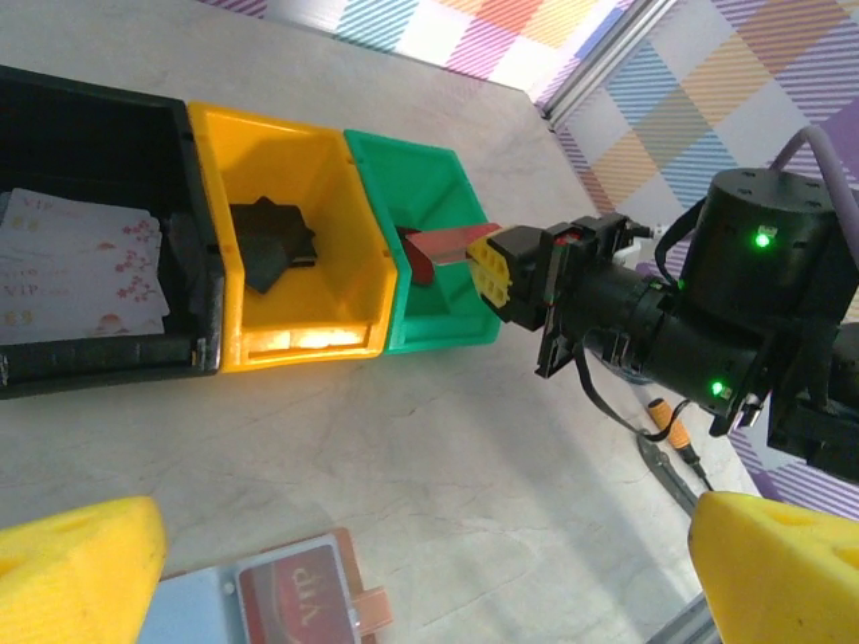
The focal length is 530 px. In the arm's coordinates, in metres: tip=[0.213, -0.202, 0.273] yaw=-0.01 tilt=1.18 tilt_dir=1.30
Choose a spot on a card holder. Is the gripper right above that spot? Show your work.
Card holder: at (195, 620)
Spot straight below the gripper: below the image
Error right in the image ≈ 0.013 m
Error up in the image ≈ 0.013 m
Image right, in the arm's axes = (cos(yaw), sin(yaw)) = (cos(-0.01), sin(-0.01)) = (1.000, -0.010)
Image up, in the arm's axes = (-sin(yaw), cos(yaw)) = (0.010, 1.000)
Move = error right × image right + error up × image up = 0.013 × (1.000, -0.010) + 0.013 × (0.010, 1.000) = (0.013, 0.013) m
Target = tip + move = (0.213, -0.202) + (0.013, 0.013) = (0.226, -0.189) m
Length of the move = √(0.013² + 0.013²) = 0.018 m
Lined up (within 0.02 m)? 0.018 < 0.02, so yes
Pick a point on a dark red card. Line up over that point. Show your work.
Dark red card: at (298, 600)
Spot straight below the gripper: below the image
Error right in the image ≈ 0.065 m
Error up in the image ≈ 0.027 m
Image right, in the arm's axes = (cos(yaw), sin(yaw)) = (cos(-0.01), sin(-0.01)) = (1.000, -0.010)
Image up, in the arm's axes = (-sin(yaw), cos(yaw)) = (0.010, 1.000)
Move = error right × image right + error up × image up = 0.065 × (1.000, -0.010) + 0.027 × (0.010, 1.000) = (0.065, 0.026) m
Target = tip + move = (0.213, -0.202) + (0.065, 0.026) = (0.278, -0.176) m
Length of the move = √(0.065² + 0.026²) = 0.070 m
Lined up already (within 0.02 m)? 0.070 ≥ 0.02, so no
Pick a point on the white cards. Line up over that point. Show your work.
White cards: at (81, 262)
Spot straight below the gripper: below the image
Error right in the image ≈ -0.106 m
Error up in the image ≈ 0.204 m
Image right, in the arm's axes = (cos(yaw), sin(yaw)) = (cos(-0.01), sin(-0.01)) = (1.000, -0.010)
Image up, in the arm's axes = (-sin(yaw), cos(yaw)) = (0.010, 1.000)
Move = error right × image right + error up × image up = -0.106 × (1.000, -0.010) + 0.204 × (0.010, 1.000) = (-0.104, 0.205) m
Target = tip + move = (0.213, -0.202) + (-0.104, 0.205) = (0.109, 0.003) m
Length of the move = √((-0.104)² + 0.205²) = 0.230 m
Lined up already (within 0.02 m)? 0.230 ≥ 0.02, so no
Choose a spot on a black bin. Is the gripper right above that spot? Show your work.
Black bin: at (94, 360)
Spot straight below the gripper: below the image
Error right in the image ≈ -0.074 m
Error up in the image ≈ 0.124 m
Image right, in the arm's axes = (cos(yaw), sin(yaw)) = (cos(-0.01), sin(-0.01)) = (1.000, -0.010)
Image up, in the arm's axes = (-sin(yaw), cos(yaw)) = (0.010, 1.000)
Move = error right × image right + error up × image up = -0.074 × (1.000, -0.010) + 0.124 × (0.010, 1.000) = (-0.073, 0.125) m
Target = tip + move = (0.213, -0.202) + (-0.073, 0.125) = (0.140, -0.077) m
Length of the move = √((-0.073)² + 0.125²) = 0.145 m
Lined up (within 0.02 m)? 0.145 ≥ 0.02, so no
